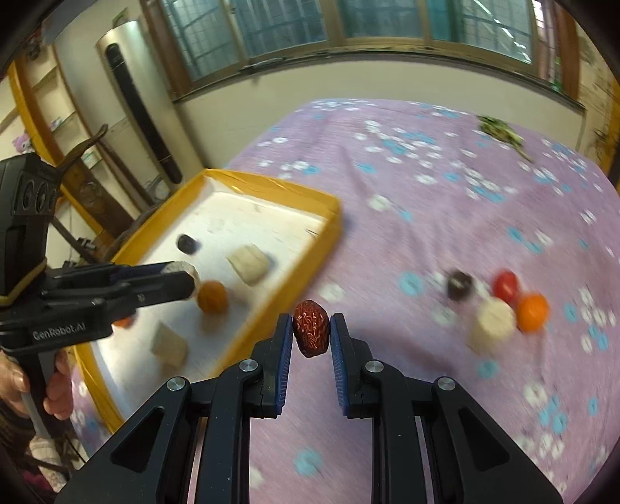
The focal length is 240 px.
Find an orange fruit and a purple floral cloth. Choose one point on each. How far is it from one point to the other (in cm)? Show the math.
Orange fruit: pixel (212, 298), depth ≈ 20.1 cm
Purple floral cloth: pixel (436, 196), depth ≈ 25.0 cm
Gap in the image plane ≈ 26.4 cm
Depth gap = 25.0 - 20.1 = 4.9 cm
Total distance = sqrt(gap in the image plane^2 + depth gap^2) = sqrt(26.4^2 + 4.9^2) = 26.9 cm
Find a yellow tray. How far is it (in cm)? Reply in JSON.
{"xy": [302, 200], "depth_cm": 25.5}
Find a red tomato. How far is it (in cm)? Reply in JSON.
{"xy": [504, 284], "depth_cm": 14.5}
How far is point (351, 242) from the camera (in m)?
0.24
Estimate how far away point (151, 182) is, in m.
1.62
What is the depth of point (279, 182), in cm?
25.9
